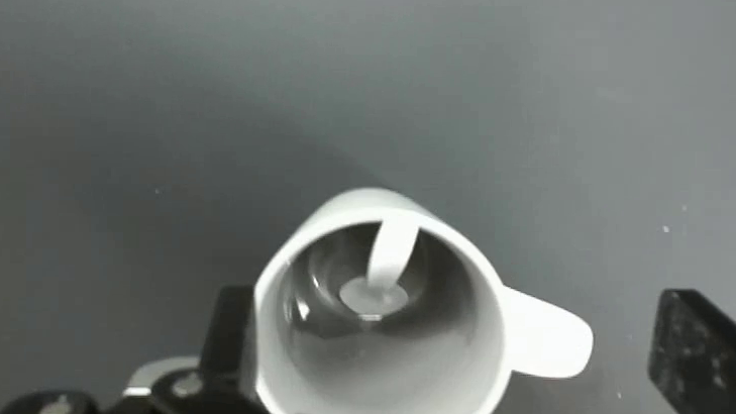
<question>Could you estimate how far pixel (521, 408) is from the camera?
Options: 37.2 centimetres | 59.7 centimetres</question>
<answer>37.2 centimetres</answer>
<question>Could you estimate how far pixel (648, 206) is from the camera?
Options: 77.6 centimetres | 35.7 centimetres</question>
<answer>35.7 centimetres</answer>
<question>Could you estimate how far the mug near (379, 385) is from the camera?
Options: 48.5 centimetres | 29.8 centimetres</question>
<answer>29.8 centimetres</answer>
